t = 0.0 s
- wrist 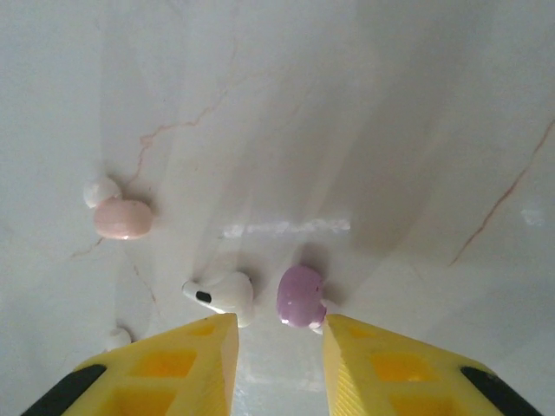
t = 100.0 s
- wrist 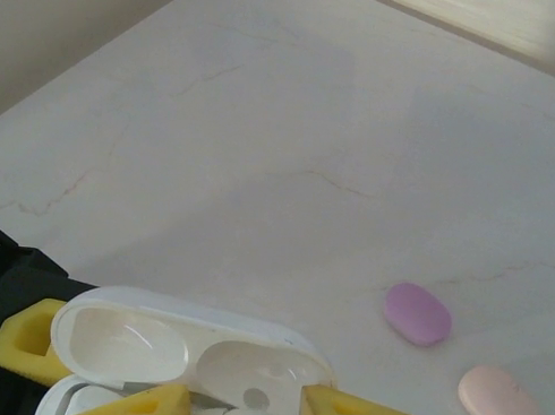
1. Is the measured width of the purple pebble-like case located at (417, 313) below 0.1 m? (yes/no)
Yes
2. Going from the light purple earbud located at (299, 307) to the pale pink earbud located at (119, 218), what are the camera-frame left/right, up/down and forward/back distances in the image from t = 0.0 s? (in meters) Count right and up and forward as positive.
-0.062, 0.028, 0.008
